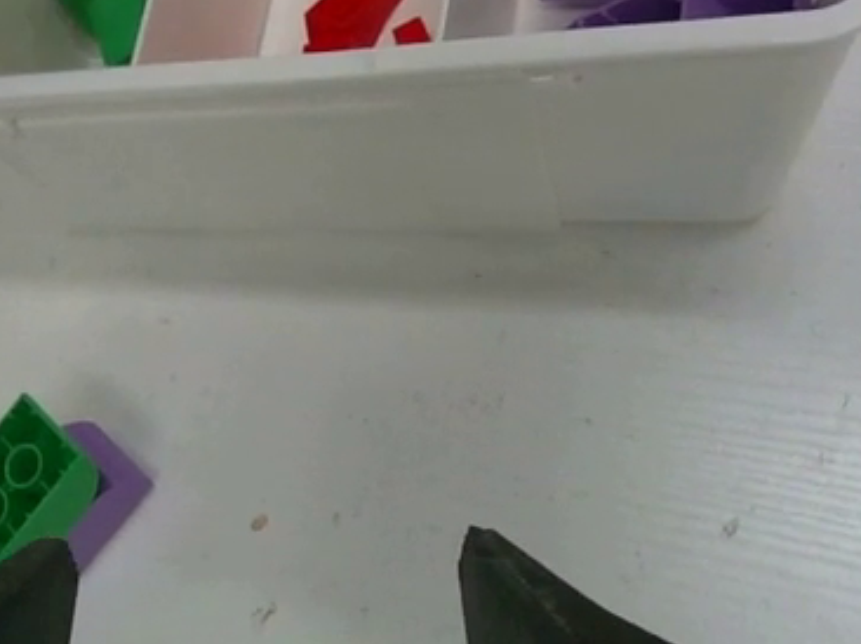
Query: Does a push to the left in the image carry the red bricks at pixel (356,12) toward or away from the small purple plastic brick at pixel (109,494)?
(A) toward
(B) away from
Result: A
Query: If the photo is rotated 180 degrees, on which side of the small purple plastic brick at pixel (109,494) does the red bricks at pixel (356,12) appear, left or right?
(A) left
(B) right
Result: A
